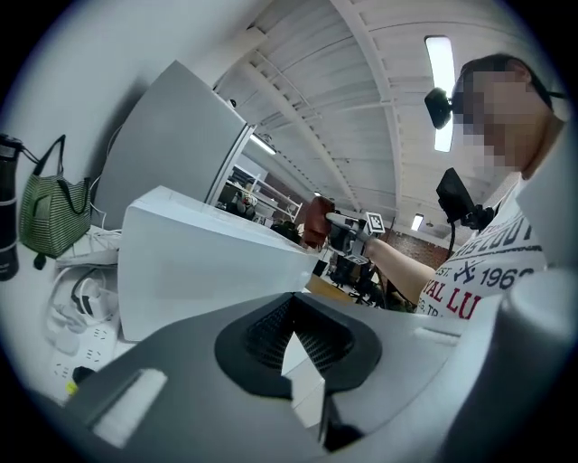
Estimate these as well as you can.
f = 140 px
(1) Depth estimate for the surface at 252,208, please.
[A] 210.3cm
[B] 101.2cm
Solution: A
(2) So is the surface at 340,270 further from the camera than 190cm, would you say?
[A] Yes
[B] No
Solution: A
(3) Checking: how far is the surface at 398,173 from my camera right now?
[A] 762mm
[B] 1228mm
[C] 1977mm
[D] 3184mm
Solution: C
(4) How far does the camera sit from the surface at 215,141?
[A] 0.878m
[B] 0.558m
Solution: B
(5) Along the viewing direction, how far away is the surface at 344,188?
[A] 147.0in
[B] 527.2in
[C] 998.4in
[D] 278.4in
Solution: A
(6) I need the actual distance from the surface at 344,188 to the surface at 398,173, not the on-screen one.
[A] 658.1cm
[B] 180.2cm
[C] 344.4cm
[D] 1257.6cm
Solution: B
